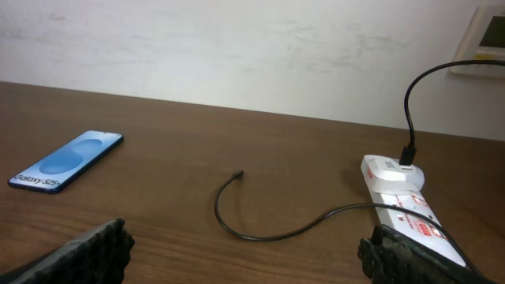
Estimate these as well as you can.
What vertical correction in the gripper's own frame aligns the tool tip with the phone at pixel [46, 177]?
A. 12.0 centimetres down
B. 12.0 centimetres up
A. 12.0 centimetres down
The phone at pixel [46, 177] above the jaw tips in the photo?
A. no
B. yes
B. yes
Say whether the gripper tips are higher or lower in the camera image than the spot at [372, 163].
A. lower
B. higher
A. lower
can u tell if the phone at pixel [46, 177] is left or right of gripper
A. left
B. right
A. left
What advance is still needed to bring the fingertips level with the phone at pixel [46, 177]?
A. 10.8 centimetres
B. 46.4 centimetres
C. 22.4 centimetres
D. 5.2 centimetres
C. 22.4 centimetres
